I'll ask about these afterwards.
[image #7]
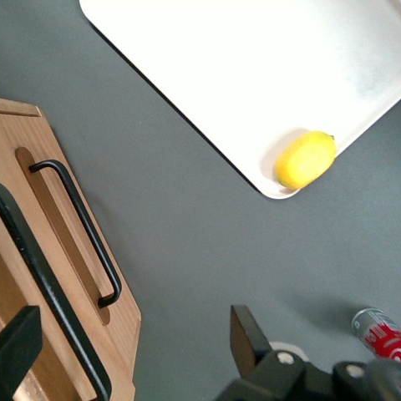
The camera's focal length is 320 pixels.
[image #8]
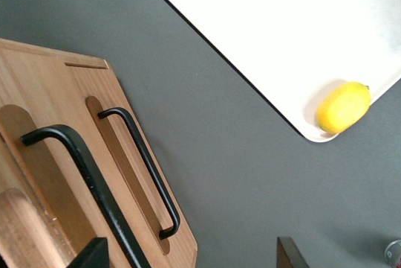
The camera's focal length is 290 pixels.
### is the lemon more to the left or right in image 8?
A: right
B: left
A

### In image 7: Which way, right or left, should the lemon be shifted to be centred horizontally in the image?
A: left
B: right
A

